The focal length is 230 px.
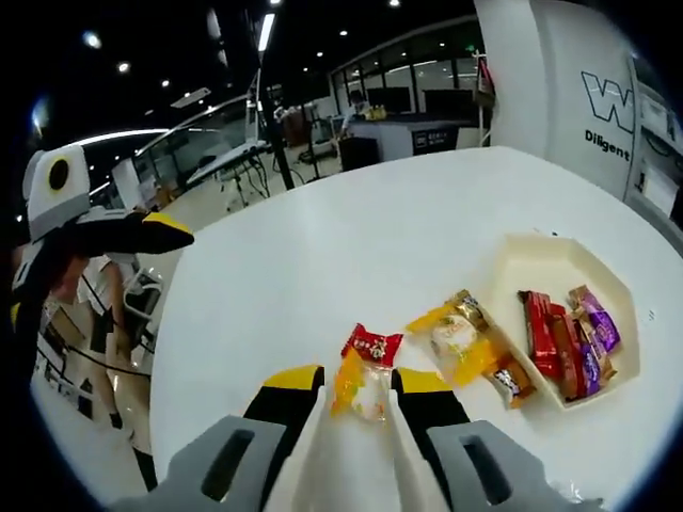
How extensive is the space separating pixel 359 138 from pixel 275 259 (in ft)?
8.126

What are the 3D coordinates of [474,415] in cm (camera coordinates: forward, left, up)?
(11.9, -8.5, -10.7)

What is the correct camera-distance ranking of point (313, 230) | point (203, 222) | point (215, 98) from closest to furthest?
1. point (313, 230)
2. point (203, 222)
3. point (215, 98)

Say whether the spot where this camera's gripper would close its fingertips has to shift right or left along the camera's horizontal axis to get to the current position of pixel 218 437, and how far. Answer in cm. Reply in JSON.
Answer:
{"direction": "left", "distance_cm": 5.1}

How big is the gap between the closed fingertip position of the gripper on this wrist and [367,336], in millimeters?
47

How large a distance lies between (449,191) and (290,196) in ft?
1.141

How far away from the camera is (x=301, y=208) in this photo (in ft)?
1.400

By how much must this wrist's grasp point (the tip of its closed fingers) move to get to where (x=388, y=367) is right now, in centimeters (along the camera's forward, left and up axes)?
(2.6, -1.4, -1.9)

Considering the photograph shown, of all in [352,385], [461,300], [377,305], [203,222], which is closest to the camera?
[352,385]

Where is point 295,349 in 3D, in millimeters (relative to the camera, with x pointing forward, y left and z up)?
(191, 54, -75)

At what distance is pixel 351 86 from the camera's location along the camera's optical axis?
3987 mm

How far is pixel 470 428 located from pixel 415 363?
0.114 metres

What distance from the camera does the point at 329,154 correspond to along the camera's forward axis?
3.955m

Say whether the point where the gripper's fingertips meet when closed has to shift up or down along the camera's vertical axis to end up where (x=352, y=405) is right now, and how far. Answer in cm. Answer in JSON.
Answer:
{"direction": "down", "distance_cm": 4.0}

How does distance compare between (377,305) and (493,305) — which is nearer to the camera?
(493,305)

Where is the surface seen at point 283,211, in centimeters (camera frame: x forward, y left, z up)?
(43.0, 14.4, 11.1)

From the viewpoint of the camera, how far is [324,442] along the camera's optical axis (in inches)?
4.86

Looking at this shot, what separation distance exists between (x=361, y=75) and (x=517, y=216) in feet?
17.780

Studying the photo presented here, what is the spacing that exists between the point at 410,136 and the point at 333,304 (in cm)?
203.6

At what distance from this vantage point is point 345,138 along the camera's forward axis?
100.30 inches

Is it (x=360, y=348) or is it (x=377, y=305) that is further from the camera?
(x=377, y=305)

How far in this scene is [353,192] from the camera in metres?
0.446

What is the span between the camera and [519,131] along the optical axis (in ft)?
4.923

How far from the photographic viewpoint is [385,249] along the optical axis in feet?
0.927

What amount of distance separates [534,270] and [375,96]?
2784 millimetres

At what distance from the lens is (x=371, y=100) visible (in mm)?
2134

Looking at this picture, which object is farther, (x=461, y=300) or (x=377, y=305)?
(x=377, y=305)
